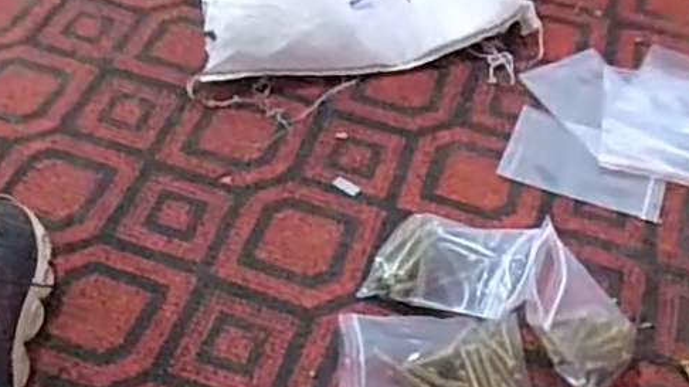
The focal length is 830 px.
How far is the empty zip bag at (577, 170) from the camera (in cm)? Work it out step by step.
Edge pixels: (509, 139), (665, 191)
Actual span ≈ 15.8 cm
Span in pixels = √((665 − 509)² + (191 − 139)²) = 164 px
Distance = focal length × actual span / span in pixels = 830 × 15.8 / 164 = 80.0 cm
